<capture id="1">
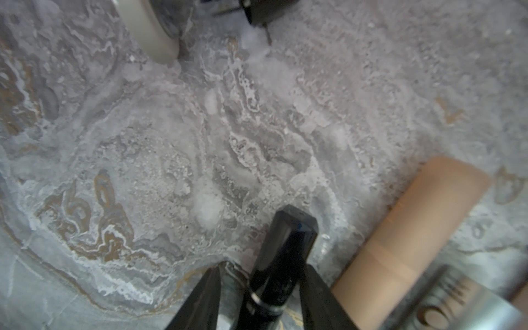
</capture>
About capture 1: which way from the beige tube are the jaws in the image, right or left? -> Left
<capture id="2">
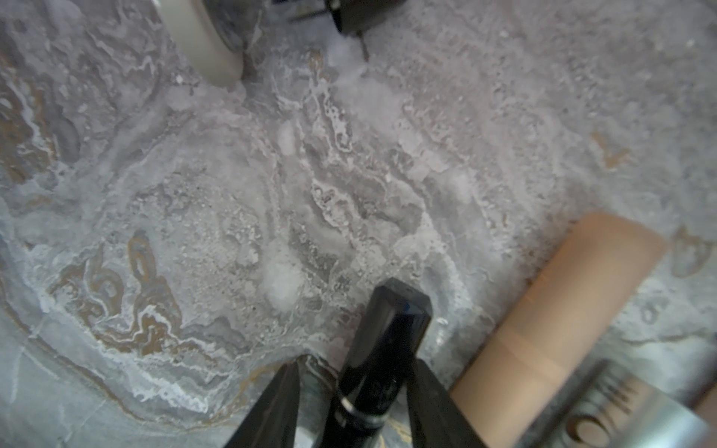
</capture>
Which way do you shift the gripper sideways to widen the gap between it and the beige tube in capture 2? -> Left
